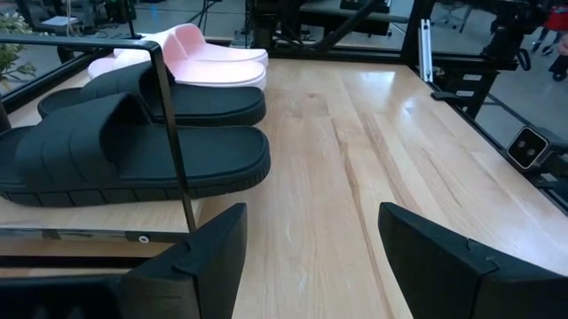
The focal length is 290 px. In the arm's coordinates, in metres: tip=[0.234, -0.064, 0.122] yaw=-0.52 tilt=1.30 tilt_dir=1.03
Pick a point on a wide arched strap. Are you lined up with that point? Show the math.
Wide arched strap: at (62, 160)
Going straight down, the gripper lands: below the image
Offset right in the image ≈ -0.170 m
Offset up in the image ≈ 0.091 m
Image right, in the arm's axes = (cos(yaw), sin(yaw)) = (cos(-0.52), sin(-0.52)) = (0.868, -0.497)
Image up, in the arm's axes = (-sin(yaw), cos(yaw)) = (0.497, 0.868)
Move = offset right × image right + offset up × image up = -0.170 × (0.868, -0.497) + 0.091 × (0.497, 0.868) = (-0.102, 0.163) m
New position = tip + move = (0.234, -0.064) + (-0.102, 0.163) = (0.132, 0.099) m
Length of the move = √((-0.102)² + 0.163²) = 0.192 m
Lined up (within 0.02 m)? 0.192 ≥ 0.02, so no
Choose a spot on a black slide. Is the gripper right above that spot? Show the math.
Black slide: at (208, 106)
Going straight down, the gripper lands: below the image
Offset right in the image ≈ -0.093 m
Offset up in the image ≈ 0.216 m
Image right, in the arm's axes = (cos(yaw), sin(yaw)) = (cos(-0.52), sin(-0.52)) = (0.868, -0.497)
Image up, in the arm's axes = (-sin(yaw), cos(yaw)) = (0.497, 0.868)
Move = offset right × image right + offset up × image up = -0.093 × (0.868, -0.497) + 0.216 × (0.497, 0.868) = (0.027, 0.234) m
New position = tip + move = (0.234, -0.064) + (0.027, 0.234) = (0.261, 0.170) m
Length of the move = √(0.027² + 0.234²) = 0.236 m
Lined up (within 0.02 m)? 0.236 ≥ 0.02, so no
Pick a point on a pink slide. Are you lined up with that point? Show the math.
Pink slide: at (222, 74)
Going straight down, the gripper lands: below the image
Offset right in the image ≈ -0.096 m
Offset up in the image ≈ 0.318 m
Image right, in the arm's axes = (cos(yaw), sin(yaw)) = (cos(-0.52), sin(-0.52)) = (0.868, -0.497)
Image up, in the arm's axes = (-sin(yaw), cos(yaw)) = (0.497, 0.868)
Move = offset right × image right + offset up × image up = -0.096 × (0.868, -0.497) + 0.318 × (0.497, 0.868) = (0.075, 0.324) m
New position = tip + move = (0.234, -0.064) + (0.075, 0.324) = (0.309, 0.260) m
Length of the move = √(0.075² + 0.324²) = 0.333 m
Lined up (within 0.02 m)? 0.333 ≥ 0.02, so no
